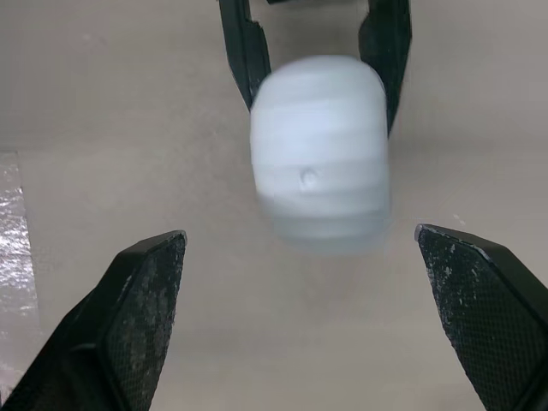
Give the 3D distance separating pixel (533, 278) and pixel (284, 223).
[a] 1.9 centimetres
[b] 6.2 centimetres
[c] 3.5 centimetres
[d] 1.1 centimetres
b
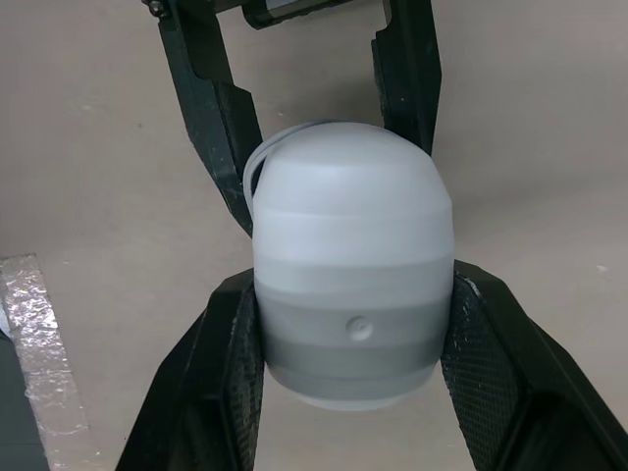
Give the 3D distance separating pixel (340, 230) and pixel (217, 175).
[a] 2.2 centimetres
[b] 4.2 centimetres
b
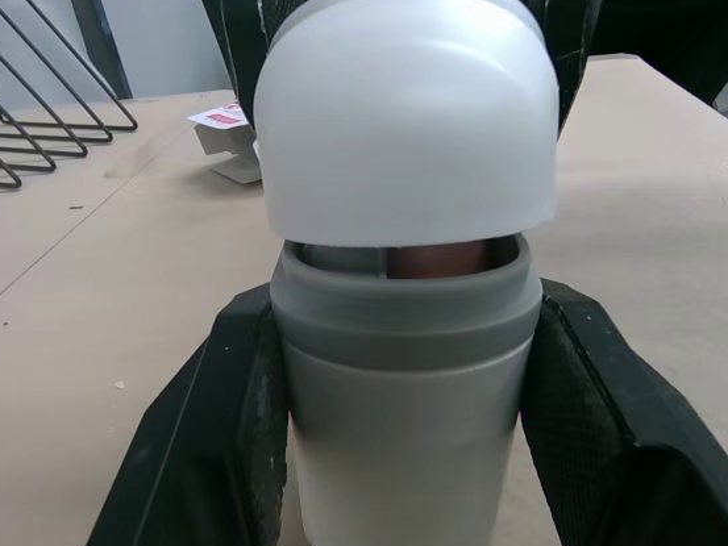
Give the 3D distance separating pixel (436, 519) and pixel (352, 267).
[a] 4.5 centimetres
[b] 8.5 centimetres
a
